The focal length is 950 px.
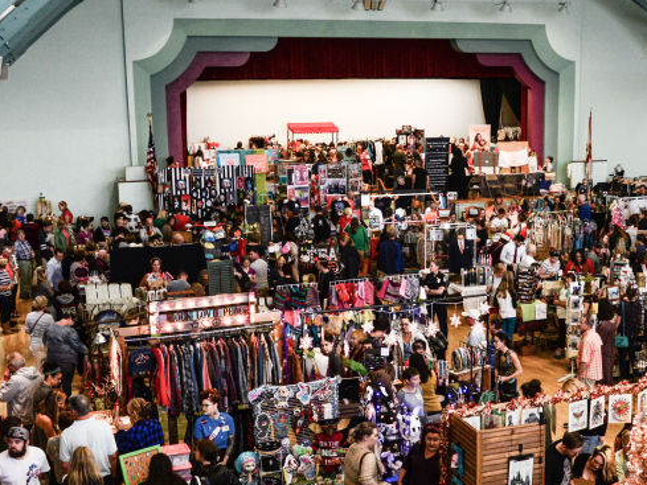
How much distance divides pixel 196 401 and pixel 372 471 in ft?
8.19

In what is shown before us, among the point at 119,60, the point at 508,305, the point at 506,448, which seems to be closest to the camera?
the point at 506,448

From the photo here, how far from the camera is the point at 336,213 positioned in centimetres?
1625

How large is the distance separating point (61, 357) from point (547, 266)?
18.4 ft

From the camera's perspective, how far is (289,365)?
8547mm

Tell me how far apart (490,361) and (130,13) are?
11.5m

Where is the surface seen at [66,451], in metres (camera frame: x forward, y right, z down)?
(6.69, -1.73, 1.43)

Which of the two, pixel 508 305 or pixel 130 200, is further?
pixel 130 200

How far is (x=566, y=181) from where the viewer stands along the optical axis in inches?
822

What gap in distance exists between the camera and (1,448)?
7.05 m

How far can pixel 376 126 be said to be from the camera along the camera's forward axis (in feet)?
78.6

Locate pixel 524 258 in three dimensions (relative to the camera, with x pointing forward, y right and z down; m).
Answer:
(12.28, 2.65, 0.21)

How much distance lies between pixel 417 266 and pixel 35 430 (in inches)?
314

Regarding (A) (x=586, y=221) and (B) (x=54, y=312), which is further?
(A) (x=586, y=221)

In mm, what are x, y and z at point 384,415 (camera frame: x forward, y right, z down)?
(7393, 480, 1366)

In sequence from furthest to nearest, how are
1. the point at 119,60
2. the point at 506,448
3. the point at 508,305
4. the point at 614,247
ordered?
the point at 119,60
the point at 614,247
the point at 508,305
the point at 506,448

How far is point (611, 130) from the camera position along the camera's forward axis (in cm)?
2126

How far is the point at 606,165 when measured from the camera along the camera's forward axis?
2112cm

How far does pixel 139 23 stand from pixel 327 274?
761 cm

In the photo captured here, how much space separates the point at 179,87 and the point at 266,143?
211cm

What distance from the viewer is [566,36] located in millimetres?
20611

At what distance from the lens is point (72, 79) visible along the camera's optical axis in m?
17.9

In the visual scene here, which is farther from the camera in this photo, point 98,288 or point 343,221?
point 343,221
